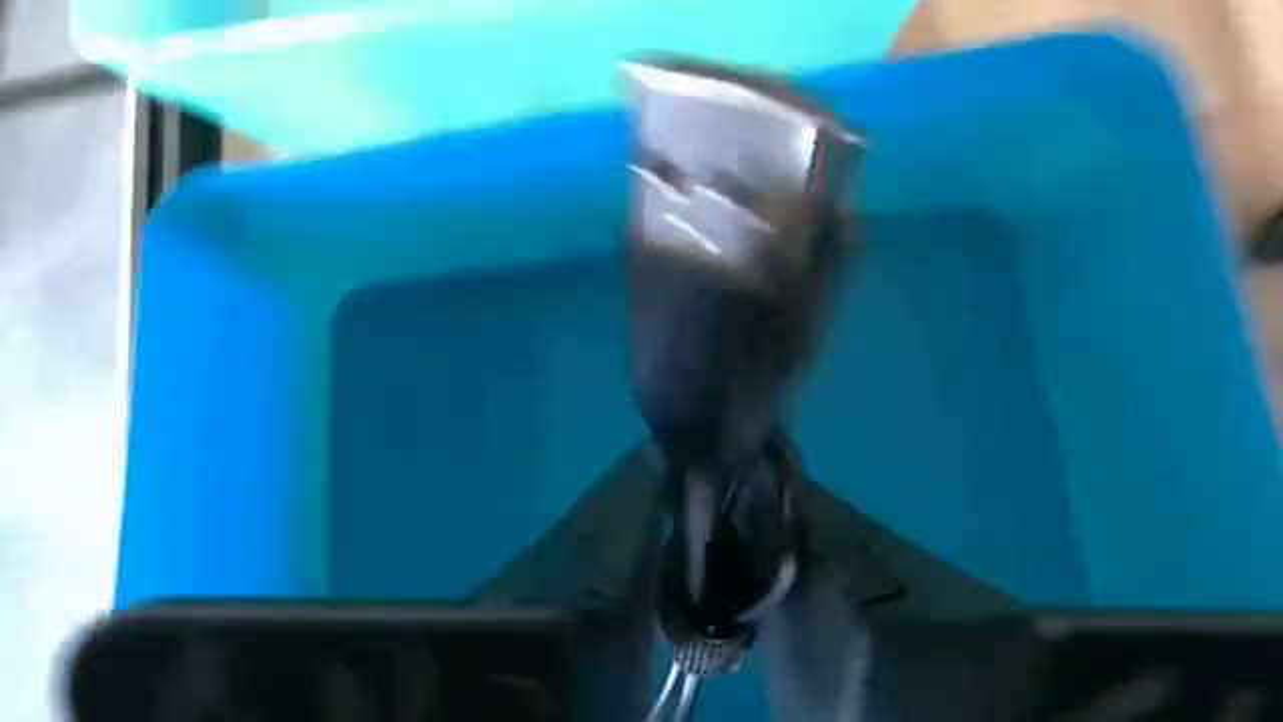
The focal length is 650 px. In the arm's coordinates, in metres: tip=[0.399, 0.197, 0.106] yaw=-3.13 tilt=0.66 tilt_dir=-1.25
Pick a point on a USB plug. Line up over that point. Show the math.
USB plug: at (726, 191)
Where the gripper would land: (706, 479)
Offset right in the image: about 0.010 m
Offset up in the image: about 0.021 m
Image right, in the arm's axes = (cos(yaw), sin(yaw)) = (cos(-3.13), sin(-3.13)) = (-1.000, -0.012)
Image up, in the arm's axes = (-sin(yaw), cos(yaw)) = (0.012, -1.000)
Move = offset right * image right + offset up * image up = 0.010 * (-1.000, -0.012) + 0.021 * (0.012, -1.000) = (-0.010, -0.021) m
Goal = tip + move = (0.399, 0.197) + (-0.010, -0.021) = (0.389, 0.176) m
Length of the move = sqrt((-0.010)^2 + (-0.021)^2) = 0.023 m
Lined up before moving (within 0.02 m)? 0.023 >= 0.02, so no
